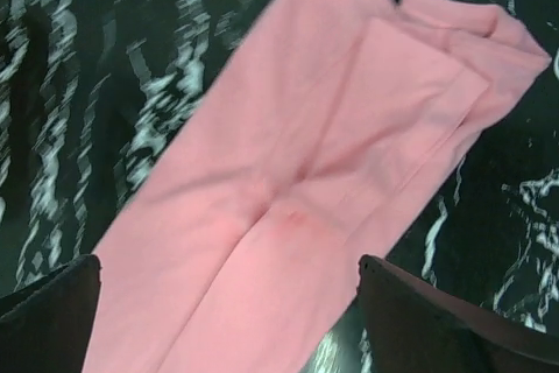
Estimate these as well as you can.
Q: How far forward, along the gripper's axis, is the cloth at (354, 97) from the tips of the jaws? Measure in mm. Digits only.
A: 228
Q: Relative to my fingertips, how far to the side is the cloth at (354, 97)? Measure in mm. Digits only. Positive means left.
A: -105
